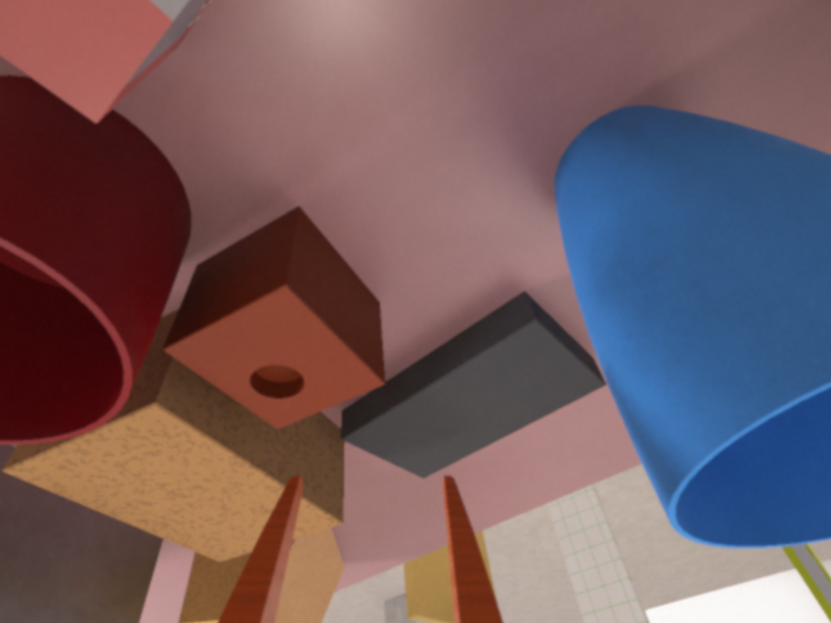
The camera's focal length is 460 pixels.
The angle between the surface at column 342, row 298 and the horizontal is 90 deg.
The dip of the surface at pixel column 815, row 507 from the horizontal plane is 89 deg.
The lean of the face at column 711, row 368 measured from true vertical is 1 deg.
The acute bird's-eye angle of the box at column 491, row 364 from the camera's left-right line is 41 deg.
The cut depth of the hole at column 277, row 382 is 9 mm.
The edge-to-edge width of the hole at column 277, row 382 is 23 mm.
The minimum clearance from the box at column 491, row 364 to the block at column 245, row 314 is 49 mm.
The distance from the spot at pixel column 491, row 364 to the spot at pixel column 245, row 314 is 134 mm.
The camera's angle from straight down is 44 deg.
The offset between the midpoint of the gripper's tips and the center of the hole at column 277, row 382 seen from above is 46 mm.
